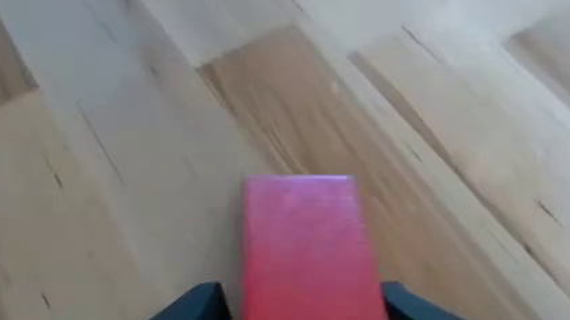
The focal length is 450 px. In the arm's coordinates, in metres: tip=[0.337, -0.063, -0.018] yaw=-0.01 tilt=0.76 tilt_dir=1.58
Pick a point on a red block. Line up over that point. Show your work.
Red block: at (314, 292)
Spot straight below the gripper: (299, 299)
Error right in the image ≈ 0.000 m
Error up in the image ≈ -0.005 m
Image right, in the arm's axes = (cos(yaw), sin(yaw)) = (cos(-0.01), sin(-0.01)) = (1.000, -0.010)
Image up, in the arm's axes = (-sin(yaw), cos(yaw)) = (0.010, 1.000)
Move = error right · image right + error up · image up = 0.000 · (1.000, -0.010) + (-0.005) · (0.010, 1.000) = (0.000, -0.005) m
New position = tip + move = (0.337, -0.063) + (0.000, -0.005) = (0.337, -0.068) m
Length of the move = √(0.000² + (-0.005)²) = 0.005 m
Lined up already (within 0.02 m)? 0.005 < 0.02, so yes
